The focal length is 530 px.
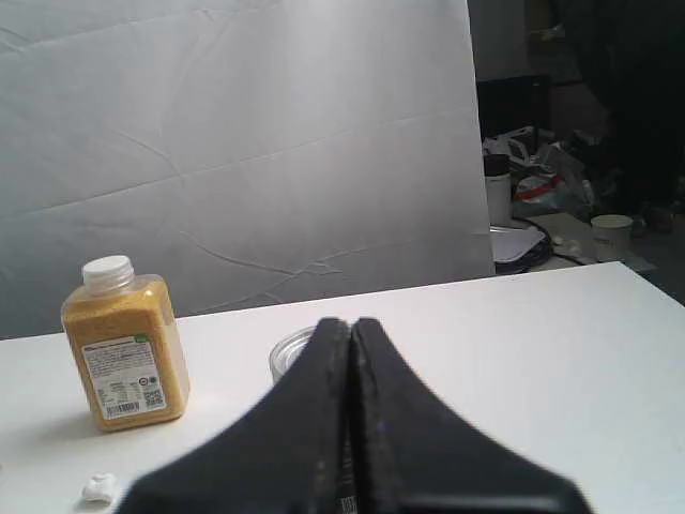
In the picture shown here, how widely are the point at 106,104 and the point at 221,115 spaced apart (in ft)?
0.596

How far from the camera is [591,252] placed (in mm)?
1260

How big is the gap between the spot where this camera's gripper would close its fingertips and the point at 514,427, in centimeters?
37.0

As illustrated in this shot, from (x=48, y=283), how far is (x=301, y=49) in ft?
1.973

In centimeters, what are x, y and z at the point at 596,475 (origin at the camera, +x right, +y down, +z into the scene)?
(18.3, 17.3, 38.3)

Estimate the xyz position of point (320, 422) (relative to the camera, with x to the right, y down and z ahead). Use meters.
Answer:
(-0.003, 0.026, 0.073)

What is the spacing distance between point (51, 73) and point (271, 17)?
1.174ft

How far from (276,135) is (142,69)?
0.765 ft

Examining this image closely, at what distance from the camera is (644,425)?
0.424 meters

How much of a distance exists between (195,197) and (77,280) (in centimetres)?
26.1

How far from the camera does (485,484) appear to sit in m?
0.055

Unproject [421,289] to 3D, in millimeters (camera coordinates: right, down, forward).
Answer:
(108, 74, 715)

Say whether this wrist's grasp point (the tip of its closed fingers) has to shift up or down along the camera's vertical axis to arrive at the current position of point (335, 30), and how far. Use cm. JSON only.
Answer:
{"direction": "up", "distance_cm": 36.6}

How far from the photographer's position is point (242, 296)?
38.53 inches

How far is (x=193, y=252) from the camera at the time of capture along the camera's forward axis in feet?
3.104

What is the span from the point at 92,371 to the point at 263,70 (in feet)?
1.837

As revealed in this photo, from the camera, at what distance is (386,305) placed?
683mm

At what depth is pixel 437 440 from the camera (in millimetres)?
68

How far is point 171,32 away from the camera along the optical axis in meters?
0.838

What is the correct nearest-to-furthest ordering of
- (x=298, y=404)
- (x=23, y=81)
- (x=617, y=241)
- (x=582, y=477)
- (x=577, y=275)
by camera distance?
(x=298, y=404) < (x=582, y=477) < (x=577, y=275) < (x=23, y=81) < (x=617, y=241)

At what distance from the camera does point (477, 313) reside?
634 mm

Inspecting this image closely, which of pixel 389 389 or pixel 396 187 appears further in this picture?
pixel 396 187

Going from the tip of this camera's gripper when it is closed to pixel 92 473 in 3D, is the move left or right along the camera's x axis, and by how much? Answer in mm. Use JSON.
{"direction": "left", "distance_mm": 211}

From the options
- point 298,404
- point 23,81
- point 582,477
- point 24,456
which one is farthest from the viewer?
point 23,81

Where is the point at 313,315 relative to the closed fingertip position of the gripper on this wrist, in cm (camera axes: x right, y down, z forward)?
(-3.8, 7.0, 56.1)

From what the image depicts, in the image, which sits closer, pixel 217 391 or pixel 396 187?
pixel 217 391

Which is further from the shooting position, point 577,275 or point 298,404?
point 577,275
